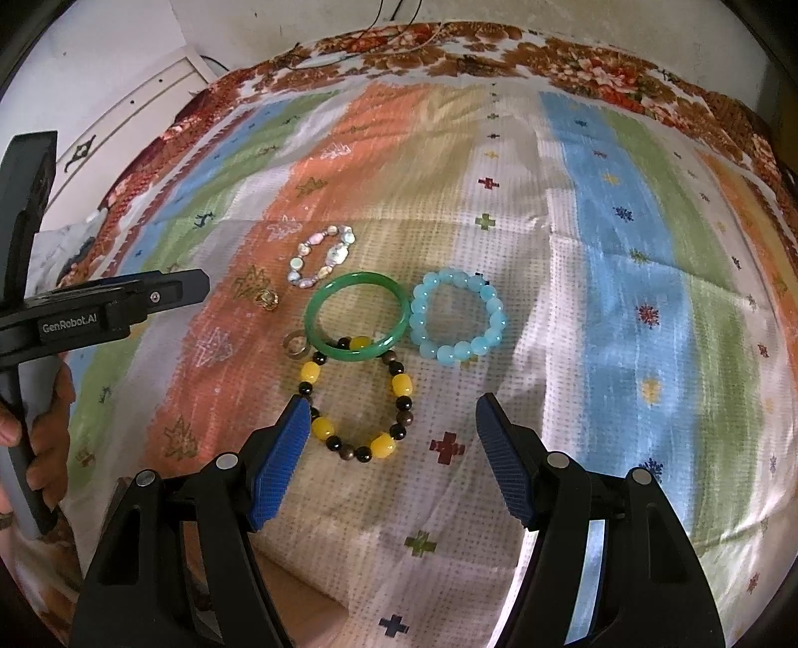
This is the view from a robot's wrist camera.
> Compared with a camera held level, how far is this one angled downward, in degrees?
about 61°
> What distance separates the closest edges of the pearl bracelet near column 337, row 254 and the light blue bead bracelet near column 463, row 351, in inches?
about 3 inches
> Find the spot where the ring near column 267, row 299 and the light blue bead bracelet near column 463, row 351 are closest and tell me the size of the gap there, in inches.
about 4 inches
